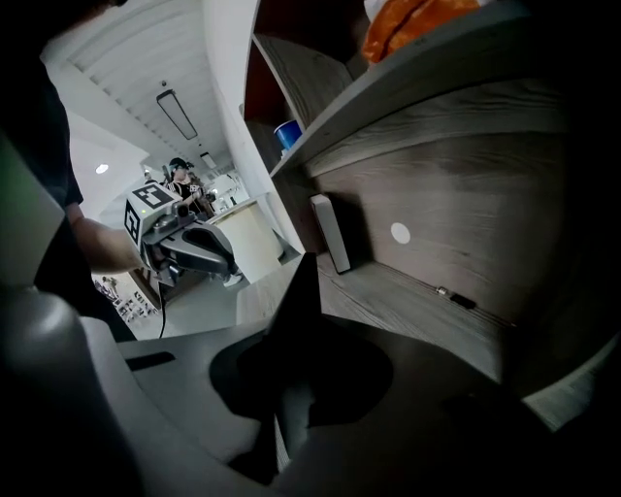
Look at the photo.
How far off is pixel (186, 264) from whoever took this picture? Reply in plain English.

From where the picture was taken, pixel (186, 264) is about 17.0 centimetres away.

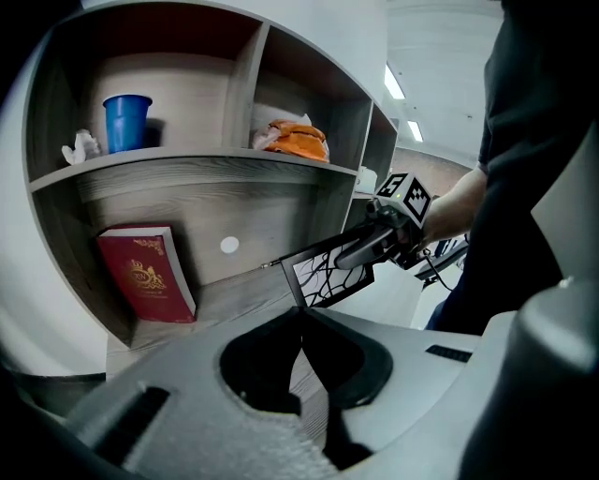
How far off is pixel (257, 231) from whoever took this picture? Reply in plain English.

From where the picture was taken, pixel (257, 231) is about 40.3 centimetres away.

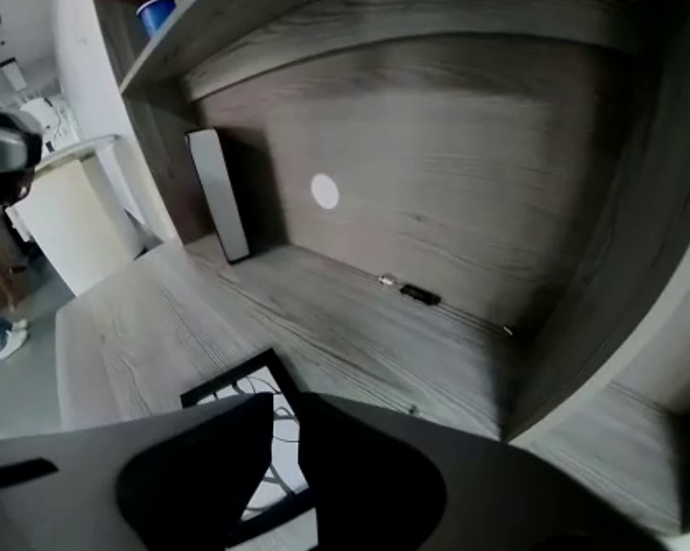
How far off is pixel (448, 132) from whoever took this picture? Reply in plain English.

From where the picture was taken, pixel (448, 132) is about 20.9 centimetres away.

